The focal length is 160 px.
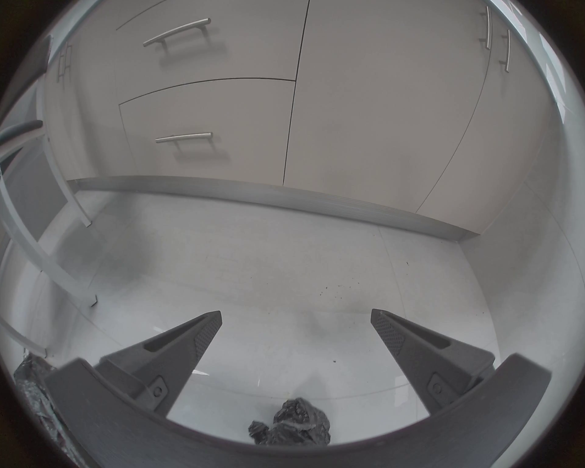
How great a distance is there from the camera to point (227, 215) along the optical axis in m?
0.440

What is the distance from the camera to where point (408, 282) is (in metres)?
0.365

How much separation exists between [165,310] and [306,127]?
0.451 metres

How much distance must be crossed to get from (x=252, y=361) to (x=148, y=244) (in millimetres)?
385

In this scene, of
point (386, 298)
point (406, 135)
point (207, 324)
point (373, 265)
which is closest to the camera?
point (207, 324)

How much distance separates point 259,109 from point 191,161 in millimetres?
212

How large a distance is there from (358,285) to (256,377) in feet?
0.924

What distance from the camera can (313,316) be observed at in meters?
0.287

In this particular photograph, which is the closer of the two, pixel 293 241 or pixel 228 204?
pixel 293 241

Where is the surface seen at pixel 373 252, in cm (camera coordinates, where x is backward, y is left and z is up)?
(-41.9, -22.9, -5.3)

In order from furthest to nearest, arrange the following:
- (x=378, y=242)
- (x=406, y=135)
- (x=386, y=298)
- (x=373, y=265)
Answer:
(x=378, y=242)
(x=373, y=265)
(x=386, y=298)
(x=406, y=135)

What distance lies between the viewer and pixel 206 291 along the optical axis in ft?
0.943

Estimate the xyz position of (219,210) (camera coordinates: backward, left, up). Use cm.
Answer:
(-45.3, 22.3, 7.3)

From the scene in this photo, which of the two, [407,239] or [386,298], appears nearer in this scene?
[386,298]

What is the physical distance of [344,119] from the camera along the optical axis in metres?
0.246

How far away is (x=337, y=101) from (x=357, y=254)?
1.169ft

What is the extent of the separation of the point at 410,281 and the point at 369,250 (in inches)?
5.79

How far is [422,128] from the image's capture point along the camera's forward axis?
0.733 ft

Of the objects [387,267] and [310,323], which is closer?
[310,323]

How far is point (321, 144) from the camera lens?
28.9cm

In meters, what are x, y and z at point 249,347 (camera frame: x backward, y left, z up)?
(-0.233, 0.075, -0.196)

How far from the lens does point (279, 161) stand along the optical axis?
325 mm

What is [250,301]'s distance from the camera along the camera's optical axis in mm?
290
